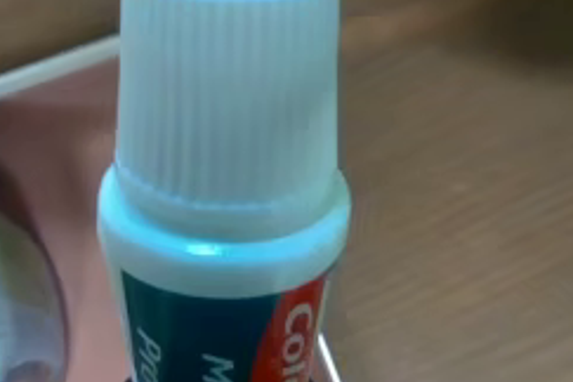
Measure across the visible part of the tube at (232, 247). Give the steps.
Real span ≈ 1.8 cm
Edges: (104, 247), (340, 247)
Apparent span = 340 - 104 = 236 px
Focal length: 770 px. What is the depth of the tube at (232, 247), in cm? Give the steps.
Depth = focal length × real span / apparent span = 770 × 1.8 / 236 = 5.9 cm
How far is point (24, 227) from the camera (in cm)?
33.6
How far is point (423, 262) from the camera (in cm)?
32.4
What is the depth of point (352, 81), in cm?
35.0
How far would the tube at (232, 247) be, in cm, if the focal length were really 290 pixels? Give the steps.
Depth = focal length × real span / apparent span = 290 × 1.8 / 236 = 2.2 cm
